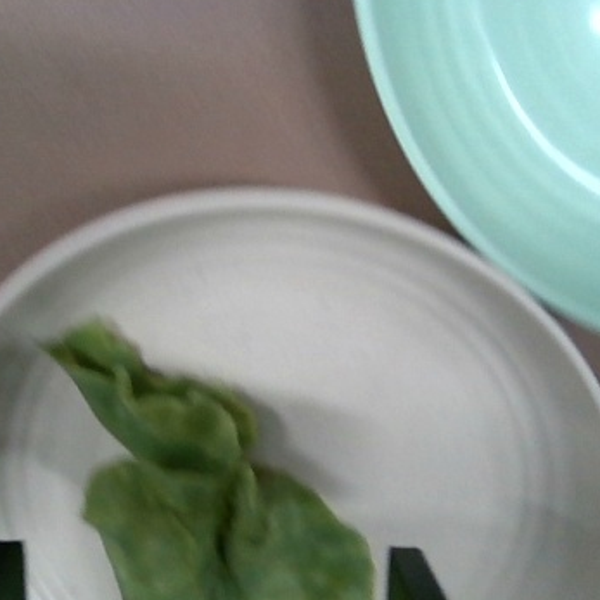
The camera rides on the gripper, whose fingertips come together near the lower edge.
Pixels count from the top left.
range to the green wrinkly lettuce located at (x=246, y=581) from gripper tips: 2 cm.
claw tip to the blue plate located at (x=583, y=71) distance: 15 cm.
